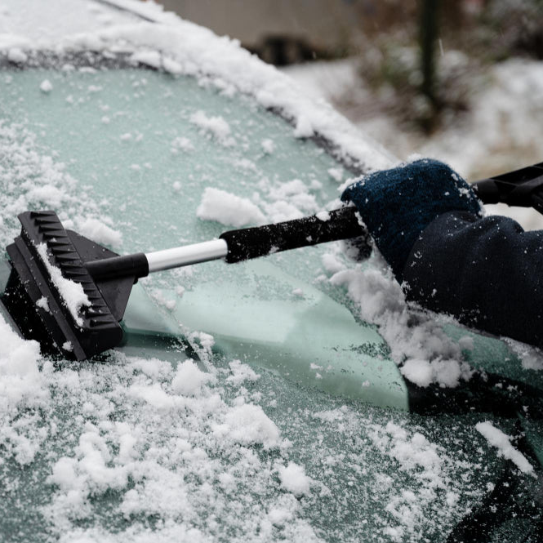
| the black rubber grip @ [292, 235] depth from viewpoint (centimetres) | 90.1 |
| the surface at [100, 70] z-depth (centimetres) | 110.8 |
| distance from the black rubber grip @ [292, 235] to the surface at [393, 192] (centimetres) | 9.4 |
| viewer distance to the surface at [393, 192] (centimetres) | 90.0 |
